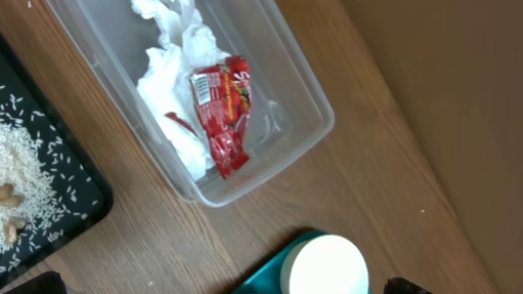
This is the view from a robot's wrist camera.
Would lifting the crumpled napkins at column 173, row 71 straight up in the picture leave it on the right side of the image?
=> no
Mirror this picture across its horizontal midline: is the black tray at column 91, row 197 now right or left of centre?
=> left
